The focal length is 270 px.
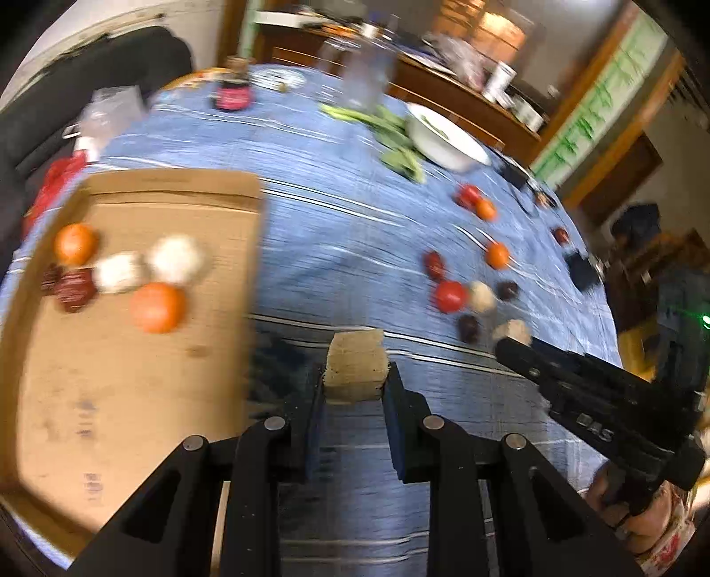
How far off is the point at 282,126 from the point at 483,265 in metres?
0.32

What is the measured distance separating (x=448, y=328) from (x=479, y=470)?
179mm

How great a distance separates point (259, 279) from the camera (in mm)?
196

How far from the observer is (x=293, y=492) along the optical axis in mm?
134

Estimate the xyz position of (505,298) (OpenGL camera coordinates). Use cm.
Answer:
(17.1, 0.0, -27.5)

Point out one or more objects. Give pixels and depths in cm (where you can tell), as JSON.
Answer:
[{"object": "tray", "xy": [146, 390], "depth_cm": 12.8}, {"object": "dark red fruit", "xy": [75, 288]}]

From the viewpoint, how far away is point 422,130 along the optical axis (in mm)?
333

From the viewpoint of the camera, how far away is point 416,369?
203mm

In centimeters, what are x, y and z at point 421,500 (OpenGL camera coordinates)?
(4.8, -14.3, -15.1)

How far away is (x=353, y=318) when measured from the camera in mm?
207

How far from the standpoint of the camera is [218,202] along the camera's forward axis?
21.1cm

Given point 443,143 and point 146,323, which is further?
point 443,143

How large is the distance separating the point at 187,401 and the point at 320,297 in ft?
0.40

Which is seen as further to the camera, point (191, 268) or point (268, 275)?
point (268, 275)

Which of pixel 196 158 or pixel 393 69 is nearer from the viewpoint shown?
pixel 196 158

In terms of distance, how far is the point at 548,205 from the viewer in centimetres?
50.6

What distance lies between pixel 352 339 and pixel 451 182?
1.140 feet

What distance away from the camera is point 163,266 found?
14.5 centimetres
